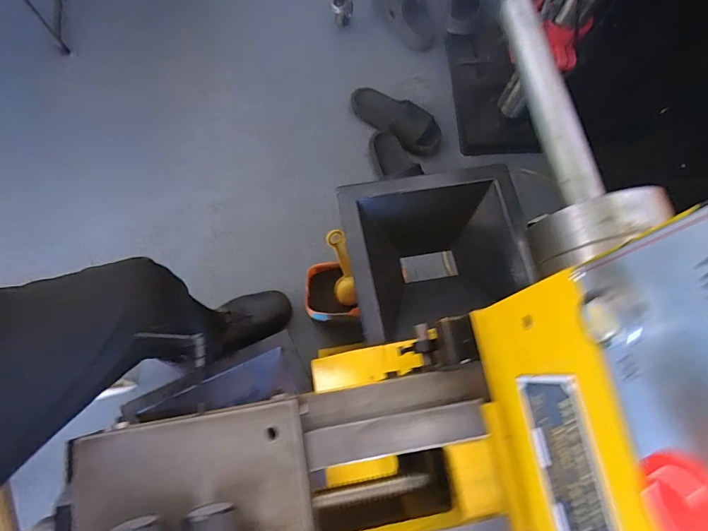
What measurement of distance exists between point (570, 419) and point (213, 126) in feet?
3.819

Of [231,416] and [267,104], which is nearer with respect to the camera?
[231,416]

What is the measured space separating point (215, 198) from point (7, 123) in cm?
73.9

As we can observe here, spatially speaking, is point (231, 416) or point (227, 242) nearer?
point (231, 416)

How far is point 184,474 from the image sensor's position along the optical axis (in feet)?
0.893

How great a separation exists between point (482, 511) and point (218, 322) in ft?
2.277

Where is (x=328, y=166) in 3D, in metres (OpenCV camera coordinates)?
(-0.068, -0.271, 1.091)

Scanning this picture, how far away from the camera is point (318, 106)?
1.126m

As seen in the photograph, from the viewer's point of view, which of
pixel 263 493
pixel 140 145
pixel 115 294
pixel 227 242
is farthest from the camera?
pixel 140 145

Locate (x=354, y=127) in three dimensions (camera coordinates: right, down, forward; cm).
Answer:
(0.1, -37.7, 109.2)

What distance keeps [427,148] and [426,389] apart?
2.839 feet

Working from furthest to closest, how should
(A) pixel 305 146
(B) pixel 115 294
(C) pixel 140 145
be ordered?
(C) pixel 140 145 → (A) pixel 305 146 → (B) pixel 115 294

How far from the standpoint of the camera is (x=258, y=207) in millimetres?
1042

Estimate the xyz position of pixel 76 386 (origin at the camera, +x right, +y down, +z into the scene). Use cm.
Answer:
(-29.1, 12.7, 41.9)

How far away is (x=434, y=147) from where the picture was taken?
107.2 centimetres

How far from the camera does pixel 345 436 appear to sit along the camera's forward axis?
0.982 ft

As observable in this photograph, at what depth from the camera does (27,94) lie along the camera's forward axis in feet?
3.923

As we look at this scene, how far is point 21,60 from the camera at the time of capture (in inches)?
45.99

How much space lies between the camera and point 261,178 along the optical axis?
1068 millimetres

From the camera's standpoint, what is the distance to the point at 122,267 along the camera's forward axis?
0.477 m

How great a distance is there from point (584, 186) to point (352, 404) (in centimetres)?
24.2

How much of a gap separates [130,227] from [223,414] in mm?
941

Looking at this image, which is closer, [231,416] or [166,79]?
[231,416]
